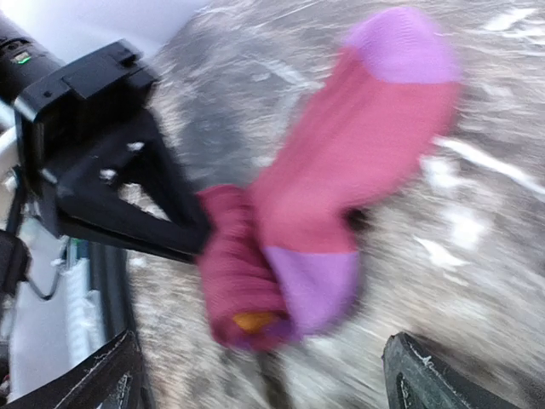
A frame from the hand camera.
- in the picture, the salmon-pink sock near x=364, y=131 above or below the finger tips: above
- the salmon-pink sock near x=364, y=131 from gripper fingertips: 10.7 cm
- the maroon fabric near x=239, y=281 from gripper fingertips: 3.2 cm
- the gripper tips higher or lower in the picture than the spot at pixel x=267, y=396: higher
